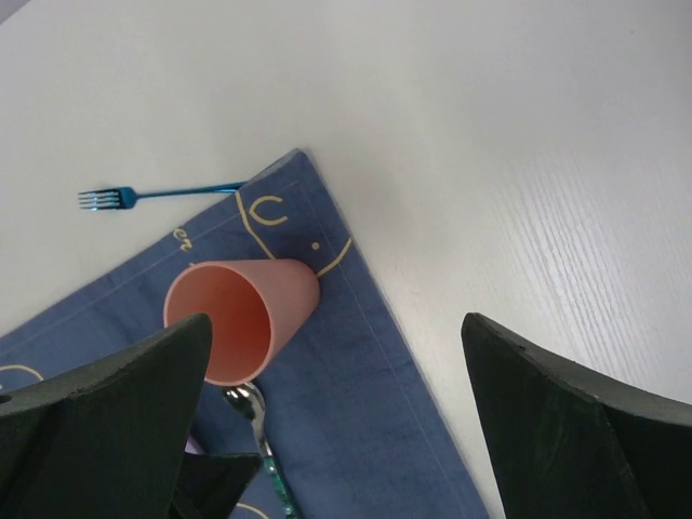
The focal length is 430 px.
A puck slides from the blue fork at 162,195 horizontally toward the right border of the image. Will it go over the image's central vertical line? yes
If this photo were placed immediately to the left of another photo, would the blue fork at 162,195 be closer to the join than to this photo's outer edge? no
